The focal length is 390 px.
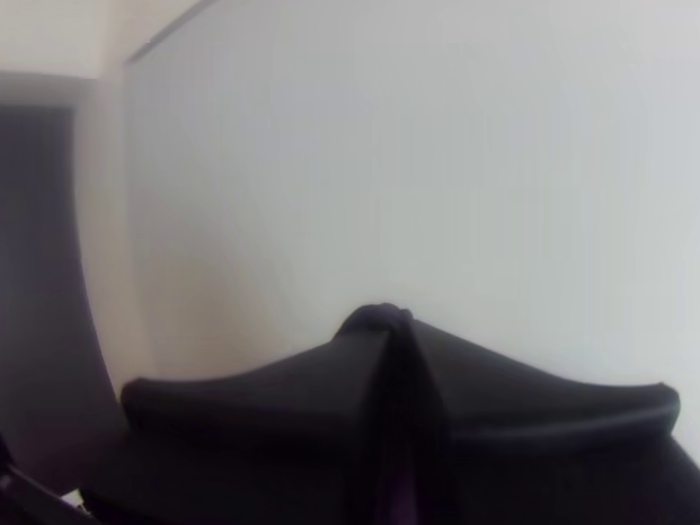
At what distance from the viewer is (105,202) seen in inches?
45.05

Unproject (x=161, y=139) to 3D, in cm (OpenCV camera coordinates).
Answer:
(-50.7, -30.9, 90.1)

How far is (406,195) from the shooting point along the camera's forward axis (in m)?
0.586

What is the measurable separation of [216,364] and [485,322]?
2.215ft

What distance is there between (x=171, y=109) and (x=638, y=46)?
0.998 m

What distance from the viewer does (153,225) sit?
972 millimetres

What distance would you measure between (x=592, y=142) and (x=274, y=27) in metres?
0.620

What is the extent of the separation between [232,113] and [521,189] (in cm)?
59.1

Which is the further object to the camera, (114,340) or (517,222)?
(114,340)

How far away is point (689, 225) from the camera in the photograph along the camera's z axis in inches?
14.77

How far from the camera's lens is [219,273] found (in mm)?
846

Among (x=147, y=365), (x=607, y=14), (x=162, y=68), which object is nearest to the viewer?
(x=607, y=14)

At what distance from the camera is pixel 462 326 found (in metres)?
0.576

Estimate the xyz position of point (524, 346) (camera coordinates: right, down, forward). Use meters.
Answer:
(0.257, 0.131, 0.531)

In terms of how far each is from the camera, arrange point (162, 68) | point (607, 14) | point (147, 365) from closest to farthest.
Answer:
point (607, 14), point (162, 68), point (147, 365)

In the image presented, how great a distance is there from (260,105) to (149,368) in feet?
3.125

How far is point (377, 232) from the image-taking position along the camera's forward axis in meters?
0.624

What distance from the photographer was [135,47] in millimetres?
944

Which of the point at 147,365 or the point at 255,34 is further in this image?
the point at 147,365

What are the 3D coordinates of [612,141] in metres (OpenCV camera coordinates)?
(0.350, -0.159, 0.414)

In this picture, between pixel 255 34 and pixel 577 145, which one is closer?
pixel 577 145

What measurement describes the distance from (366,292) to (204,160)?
48.3 centimetres

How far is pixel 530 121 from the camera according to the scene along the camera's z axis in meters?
0.469
